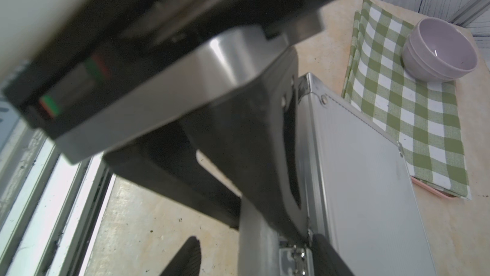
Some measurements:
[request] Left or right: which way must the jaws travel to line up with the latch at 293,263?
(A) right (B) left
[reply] A
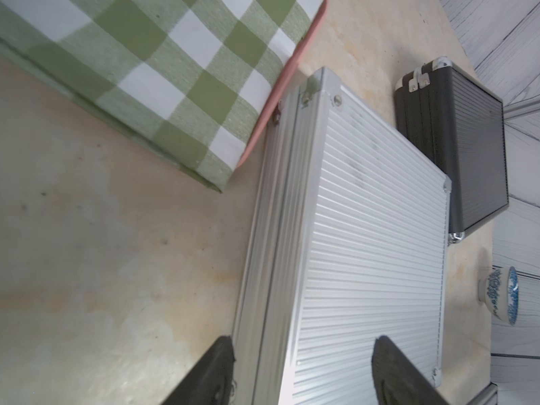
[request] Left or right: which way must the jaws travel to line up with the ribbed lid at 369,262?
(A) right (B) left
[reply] A
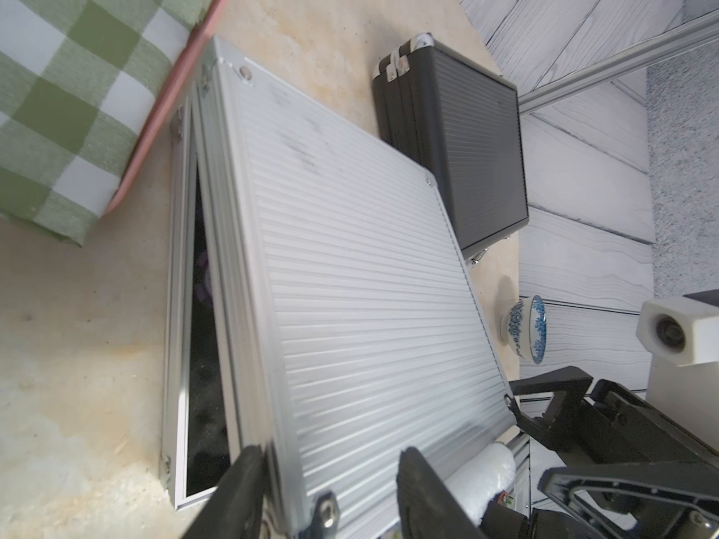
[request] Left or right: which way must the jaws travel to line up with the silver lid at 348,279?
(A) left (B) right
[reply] B
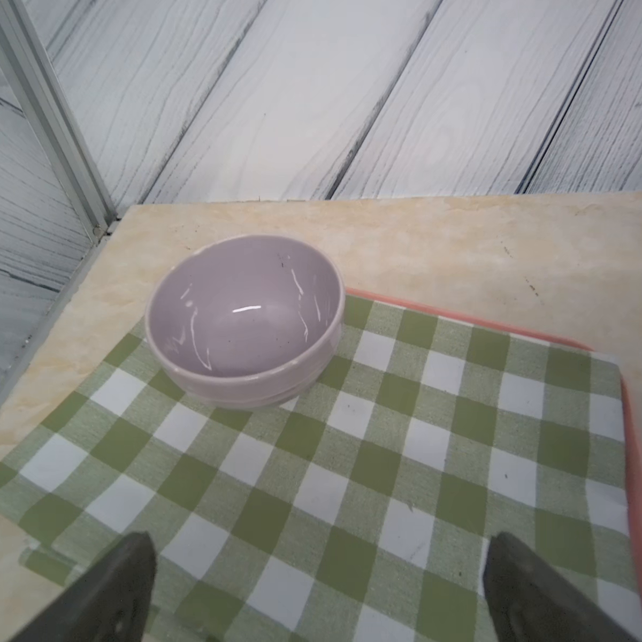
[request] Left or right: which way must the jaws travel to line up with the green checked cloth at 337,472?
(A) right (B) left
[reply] A
